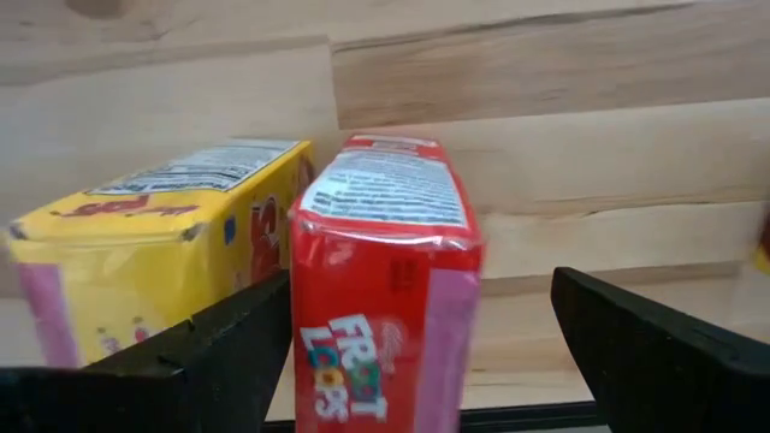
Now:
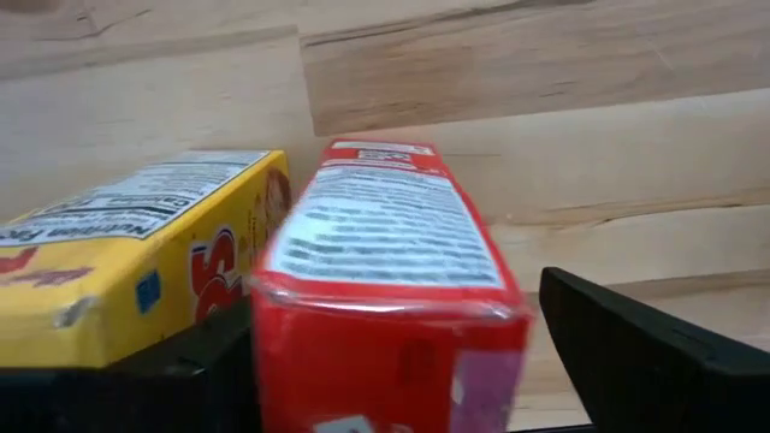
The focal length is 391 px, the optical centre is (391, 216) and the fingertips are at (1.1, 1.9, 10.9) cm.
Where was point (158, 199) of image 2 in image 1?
[224, 168]
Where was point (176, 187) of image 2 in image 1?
[234, 161]
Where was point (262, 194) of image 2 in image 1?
[296, 174]
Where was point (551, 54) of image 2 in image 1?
[547, 65]
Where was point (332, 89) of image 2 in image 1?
[355, 90]
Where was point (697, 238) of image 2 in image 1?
[672, 232]
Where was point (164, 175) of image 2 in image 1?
[220, 153]
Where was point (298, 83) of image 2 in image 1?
[327, 84]
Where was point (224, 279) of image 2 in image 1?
[269, 239]
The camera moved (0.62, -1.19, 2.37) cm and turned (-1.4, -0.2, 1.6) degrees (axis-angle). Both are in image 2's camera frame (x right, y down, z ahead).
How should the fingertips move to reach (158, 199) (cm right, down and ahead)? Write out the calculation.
In image 1: (224, 168)
Lens distortion: small
Without the rotation = (224, 168) rotated by (1.4, 0.2, -1.6) degrees = (224, 163)
Parallax in x = 224 - 158 = 66 px
Pixels from centre = 224 - 391 = -167 px
Depth = (focal length * move right - pixels from centre * move ahead) / parallax = (391 * 0.62 - (-167) * 2.37) / 66 = (242.42 - (-395.79)) / 66 = 638.21 / 66 = 9.7 cm
Right of the camera = (x - centre x) * depth / focal length = (158 - 391) * 9.7 / 391 = -5.8 cm
Down from the camera = (y - centre y) * depth / focal length = (199 - 216) * 9.7 / 391 = -0.4 cm
From the fingertips = (right, down, depth) - fingertips = (-5.8, -0.4, 9.7) - (1.1, 1.9, 10.9) = (-6.9, -2.3, -1.2) cm
Between the fingers? no
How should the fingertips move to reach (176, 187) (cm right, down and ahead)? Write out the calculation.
In image 1: (234, 161)
Lens distortion: small
Without the rotation = (234, 161) rotated by (1.4, 0.2, -1.6) degrees = (233, 156)
Parallax in x = 233 - 176 = 57 px
Pixels from centre = 233 - 391 = -158 px
Depth = (focal length * move right - pixels from centre * move ahead) / parallax = (391 * 0.62 - (-158) * 2.37) / 57 = (242.42 - (-374.46)) / 57 = 616.88 / 57 = 10.8 cm
Right of the camera = (x - centre x) * depth / focal length = (176 - 391) * 10.8 / 391 = -5.9 cm
Down from the camera = (y - centre y) * depth / focal length = (187 - 216) * 10.8 / 391 = -0.8 cm
From the fingertips = (right, down, depth) - fingertips = (-5.9, -0.8, 10.8) - (1.1, 1.9, 10.9) = (-7.0, -2.7, -0.1) cm
Between the fingers? no
